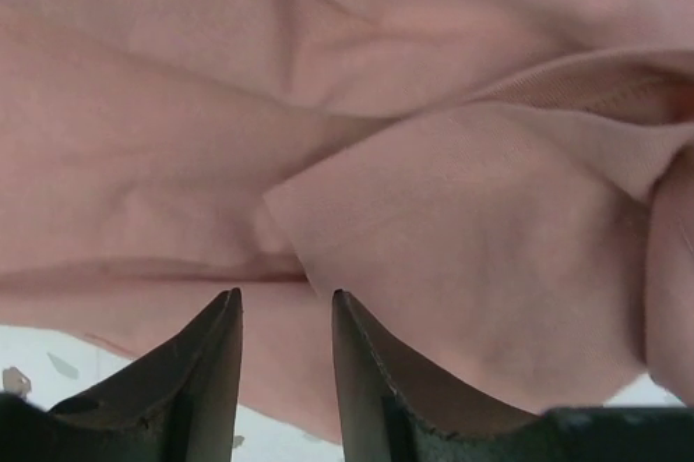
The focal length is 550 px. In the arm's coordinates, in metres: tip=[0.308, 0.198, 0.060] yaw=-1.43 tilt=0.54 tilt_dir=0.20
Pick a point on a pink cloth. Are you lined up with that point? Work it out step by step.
Pink cloth: pixel (439, 106)
Where the gripper would land: (290, 253)
Offset right in the image: about 0.044 m
Offset up in the image: about 0.049 m
Image right, in the arm's axes = (cos(yaw), sin(yaw)) = (cos(-1.43), sin(-1.43)) = (0.140, -0.990)
Image up, in the arm's axes = (-sin(yaw), cos(yaw)) = (0.990, 0.140)
Move = offset right * image right + offset up * image up = 0.044 * (0.140, -0.990) + 0.049 * (0.990, 0.140) = (0.055, -0.037) m
Goal = tip + move = (0.308, 0.198) + (0.055, -0.037) = (0.363, 0.161) m
Length of the move = sqrt(0.055^2 + (-0.037)^2) = 0.066 m
Lined up (within 0.02 m)? 0.066 >= 0.02, so no
